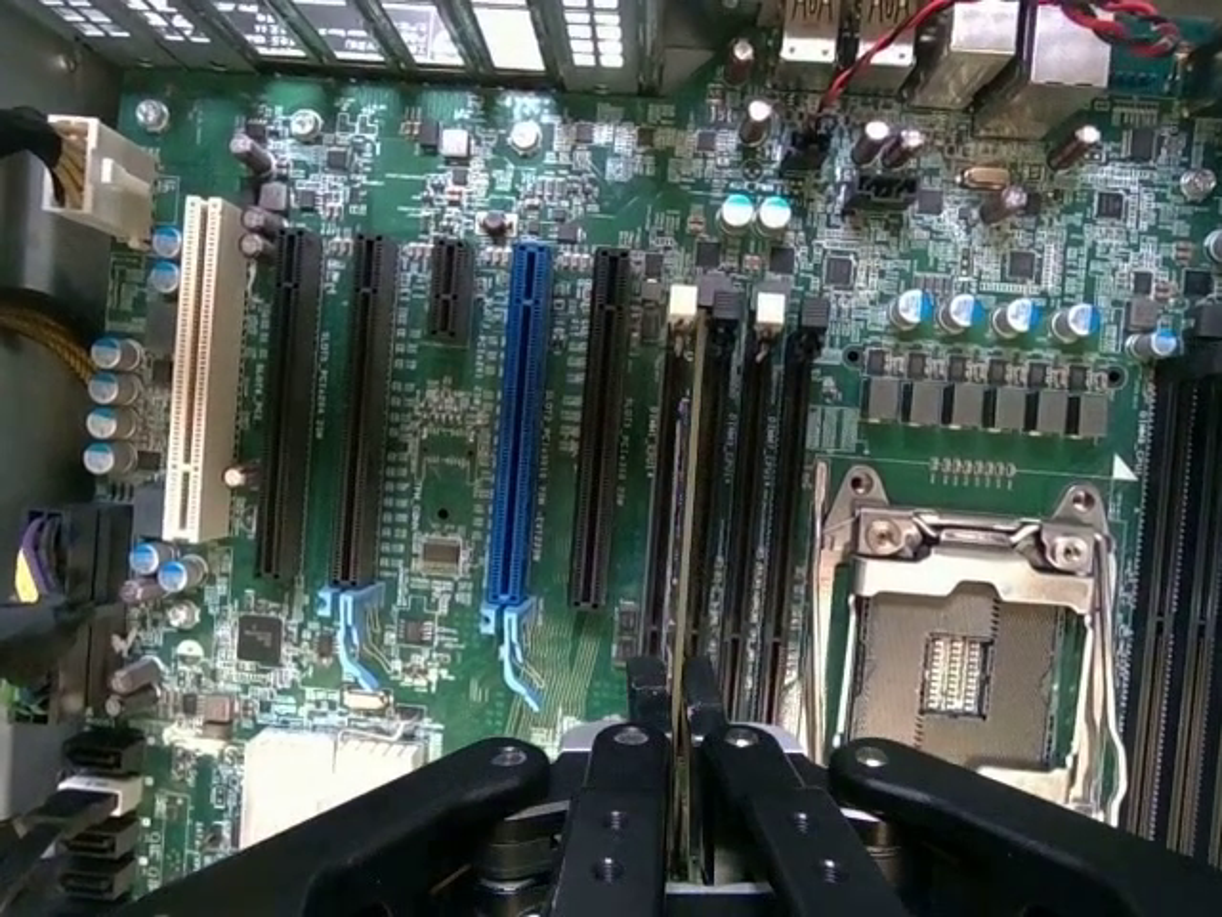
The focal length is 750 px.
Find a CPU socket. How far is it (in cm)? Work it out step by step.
Position in the image: (965, 642)
Endpoints: (813, 630), (1114, 654)
Apparent size = √((1114 − 813)² + (654 − 630)²) = 302 px
Real size ≈ 7.5 cm
Distance = focal length × real size ÷ apparent size = 750 × 7.5 ÷ 302 = 18.6 cm
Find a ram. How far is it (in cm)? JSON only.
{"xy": [682, 495], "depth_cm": 19.1}
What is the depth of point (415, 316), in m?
0.196
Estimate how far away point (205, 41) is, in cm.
18.4
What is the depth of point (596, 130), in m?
0.193
